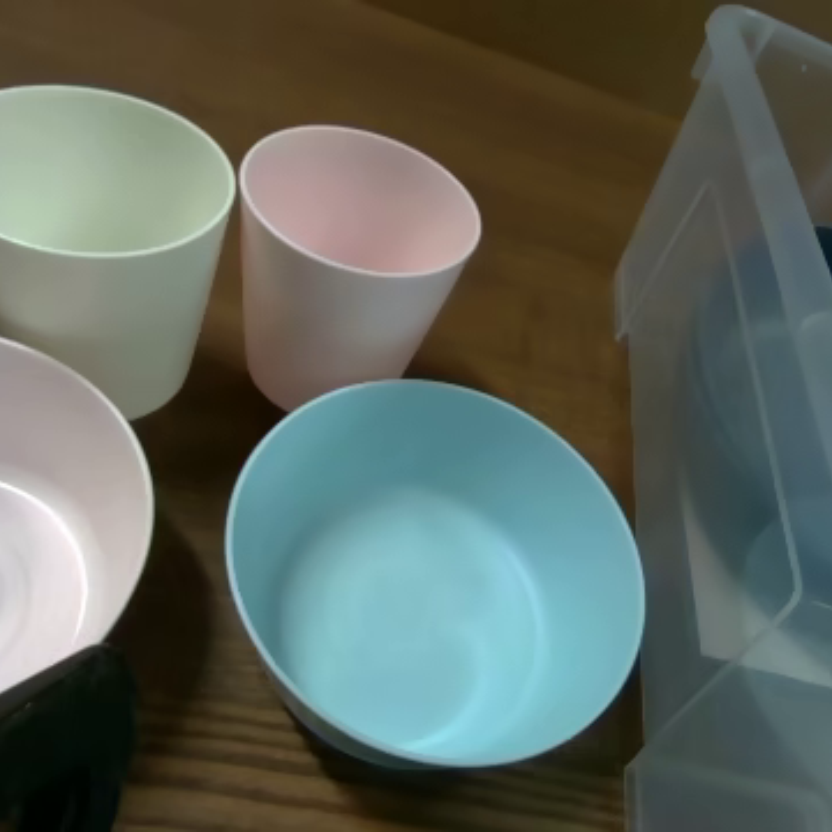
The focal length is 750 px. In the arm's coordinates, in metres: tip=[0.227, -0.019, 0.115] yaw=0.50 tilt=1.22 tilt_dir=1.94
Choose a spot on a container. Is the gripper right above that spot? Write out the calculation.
Container: pixel (823, 142)
Going straight down, the gripper lands: below the picture
Gap right in the picture: about 0.175 m
Gap up in the picture: about 0.301 m
Picture right, in the arm's axes = (cos(yaw), sin(yaw)) = (cos(0.50), sin(0.50)) = (0.878, 0.479)
Picture up, in the arm's axes = (-sin(yaw), cos(yaw)) = (-0.479, 0.878)
Move = gap right * picture right + gap up * picture up = 0.175 * (0.878, 0.479) + 0.301 * (-0.479, 0.878) = (0.009, 0.348) m
Goal = tip + move = (0.227, -0.019) + (0.009, 0.348) = (0.236, 0.329) m
Length of the move = sqrt(0.009^2 + 0.348^2) = 0.348 m
Lined up (within 0.02 m)? 0.348 >= 0.02, so no
